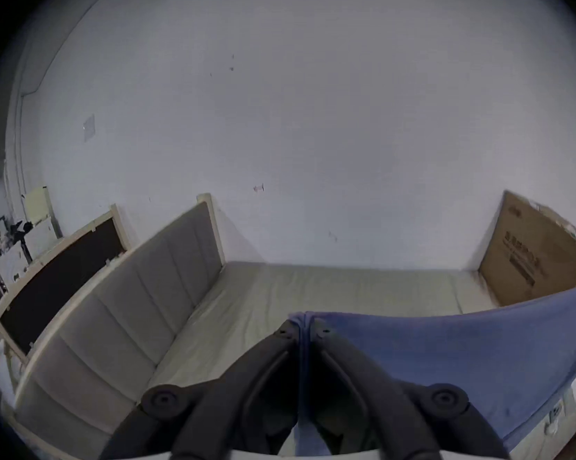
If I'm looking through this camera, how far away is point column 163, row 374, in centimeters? Looks like 46 cm.
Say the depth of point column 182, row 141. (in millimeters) 808 mm or so.
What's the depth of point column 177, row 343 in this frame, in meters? It's 0.58 m away.
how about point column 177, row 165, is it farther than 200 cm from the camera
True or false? false
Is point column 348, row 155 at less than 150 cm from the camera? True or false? true
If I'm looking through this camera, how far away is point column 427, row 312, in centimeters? The depth is 61 cm.
